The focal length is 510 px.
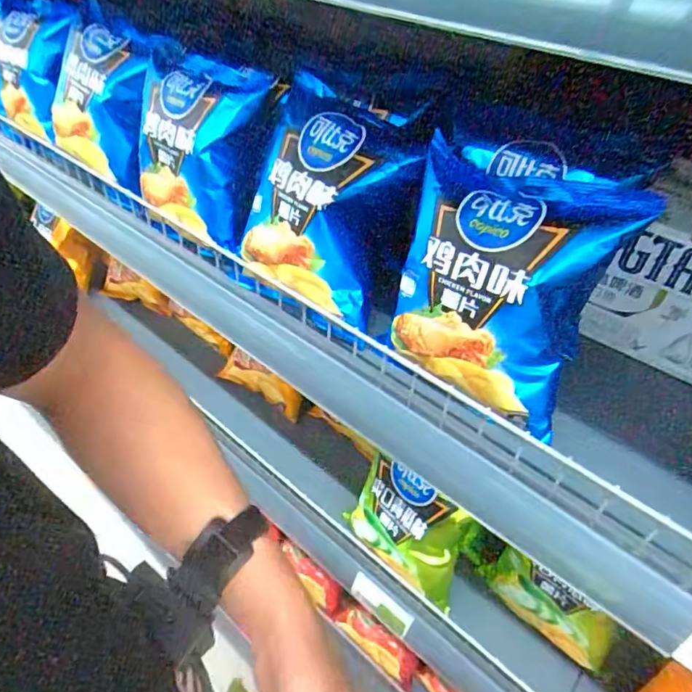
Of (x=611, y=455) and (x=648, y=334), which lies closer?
(x=611, y=455)

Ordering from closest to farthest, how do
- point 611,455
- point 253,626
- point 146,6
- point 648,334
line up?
point 253,626, point 611,455, point 648,334, point 146,6

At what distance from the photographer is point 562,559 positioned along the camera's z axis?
1.153 ft

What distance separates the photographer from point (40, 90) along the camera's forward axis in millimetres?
640

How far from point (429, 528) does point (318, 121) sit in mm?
395

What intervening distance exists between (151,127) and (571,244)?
0.409m

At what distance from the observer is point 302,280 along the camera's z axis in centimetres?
43.5

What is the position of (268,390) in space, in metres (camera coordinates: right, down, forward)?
(-0.117, 0.068, 0.766)

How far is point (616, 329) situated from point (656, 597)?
0.235 m

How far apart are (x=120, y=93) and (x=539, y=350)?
506 mm

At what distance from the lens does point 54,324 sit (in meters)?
0.281

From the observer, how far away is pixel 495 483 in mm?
375

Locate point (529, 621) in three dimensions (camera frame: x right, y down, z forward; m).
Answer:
(0.199, 0.299, 0.549)

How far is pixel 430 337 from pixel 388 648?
57.7 centimetres

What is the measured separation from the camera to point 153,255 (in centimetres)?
57.0

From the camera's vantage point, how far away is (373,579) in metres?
0.601

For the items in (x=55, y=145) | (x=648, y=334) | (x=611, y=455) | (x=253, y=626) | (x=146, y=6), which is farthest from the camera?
(x=55, y=145)

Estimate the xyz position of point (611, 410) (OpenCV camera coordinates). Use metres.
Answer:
(0.227, 0.055, 0.435)

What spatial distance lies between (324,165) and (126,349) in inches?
8.23

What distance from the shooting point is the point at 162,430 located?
0.355 m

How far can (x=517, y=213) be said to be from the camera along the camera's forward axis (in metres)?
0.331

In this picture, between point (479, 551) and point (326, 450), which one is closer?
point (479, 551)
